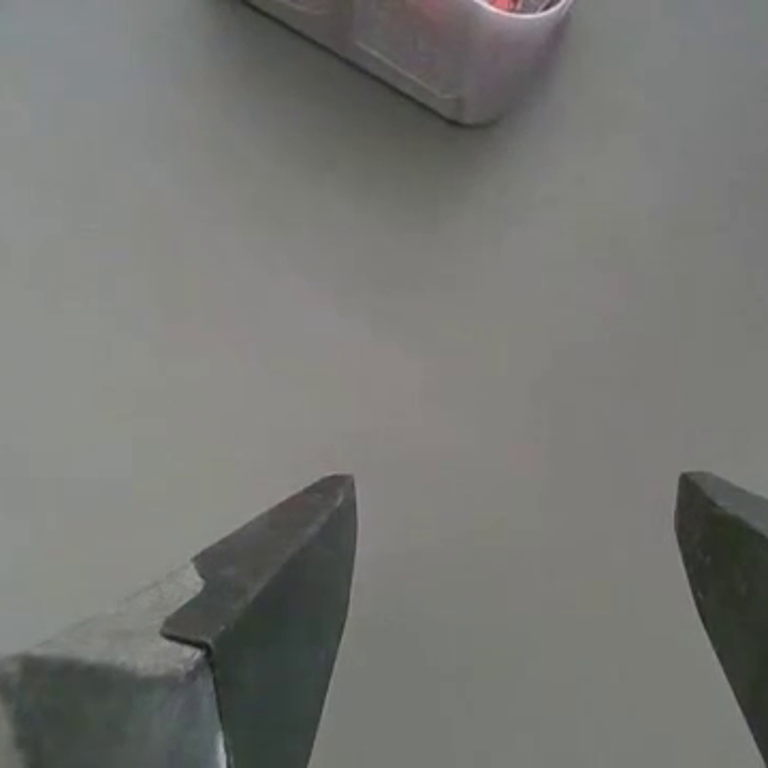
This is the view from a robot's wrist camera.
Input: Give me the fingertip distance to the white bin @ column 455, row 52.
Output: 0.253 m in a straight line.
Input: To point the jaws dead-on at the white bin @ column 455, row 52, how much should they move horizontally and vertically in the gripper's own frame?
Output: The gripper should go 0.007 m to the left and 0.092 m up.
